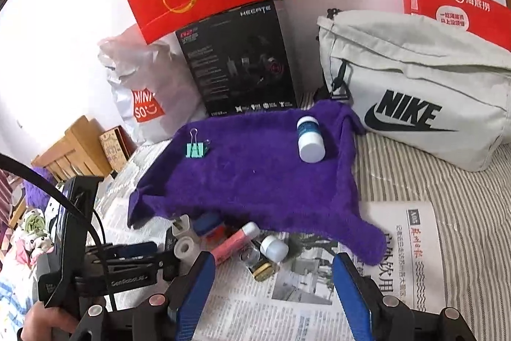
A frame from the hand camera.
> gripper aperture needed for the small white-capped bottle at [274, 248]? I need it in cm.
2.9 cm
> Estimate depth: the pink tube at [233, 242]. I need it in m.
0.236 m
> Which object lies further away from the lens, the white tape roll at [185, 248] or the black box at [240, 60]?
the black box
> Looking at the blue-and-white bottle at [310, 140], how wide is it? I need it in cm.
3.4 cm
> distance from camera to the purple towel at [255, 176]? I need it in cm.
32.3 cm
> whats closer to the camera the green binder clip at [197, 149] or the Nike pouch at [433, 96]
the Nike pouch
